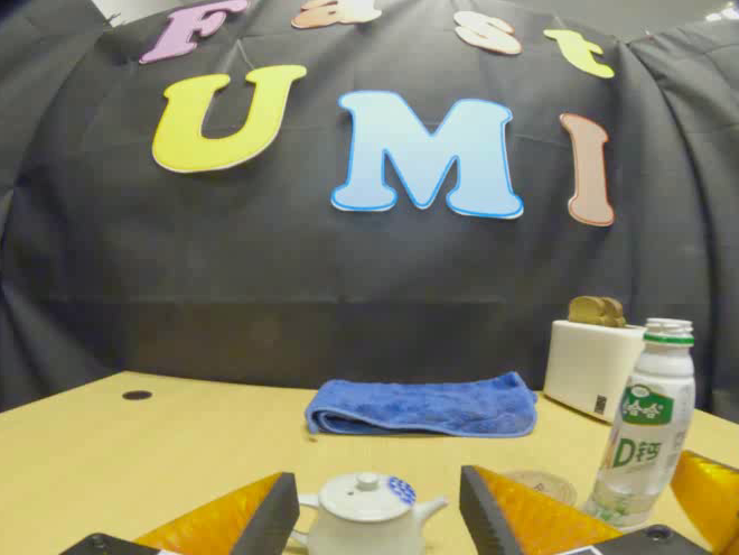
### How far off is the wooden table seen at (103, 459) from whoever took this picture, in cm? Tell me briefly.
28.6 cm, roughly.

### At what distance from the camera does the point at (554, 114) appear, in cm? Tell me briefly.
69.9 cm, roughly.

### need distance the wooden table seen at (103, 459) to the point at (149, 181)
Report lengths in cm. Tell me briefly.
Estimated: 63.7 cm.

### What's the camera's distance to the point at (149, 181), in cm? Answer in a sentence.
Its depth is about 65.7 cm.

